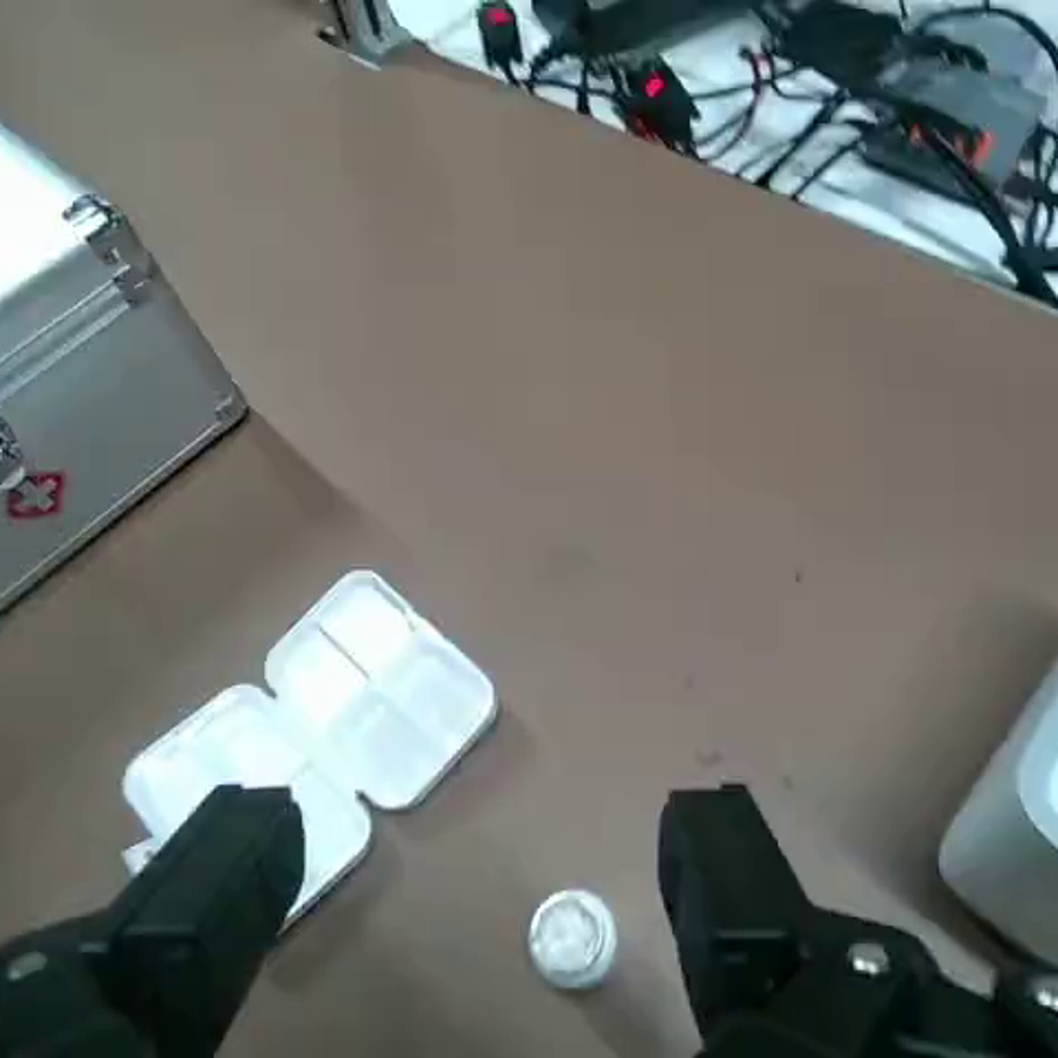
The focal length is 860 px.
Q: I need the width of the bottle. Measure in cm. No need to be exact.
A: 3cm
Q: If I'm looking through this camera, how far away is the medicine box? Measure in cm. No need to be exact.
A: 40cm
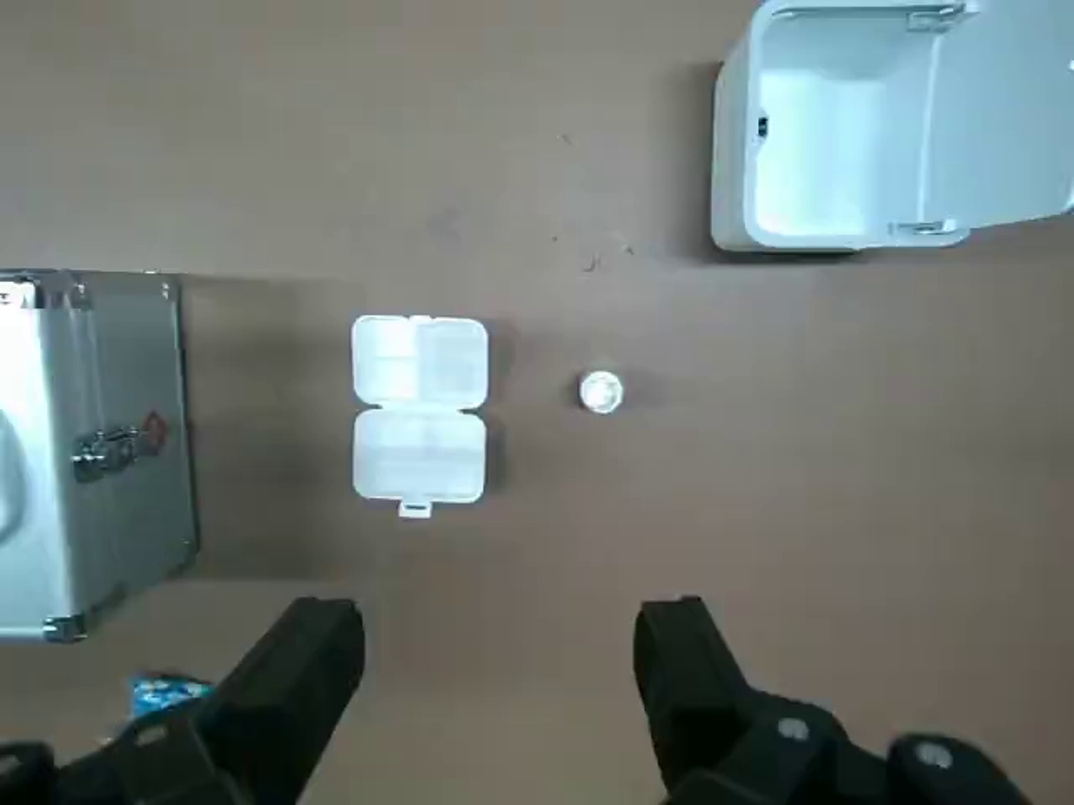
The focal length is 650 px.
Q: If I'm looking through this camera, how far away is the bottle? Measure in cm. No need to be exact.
A: 51cm
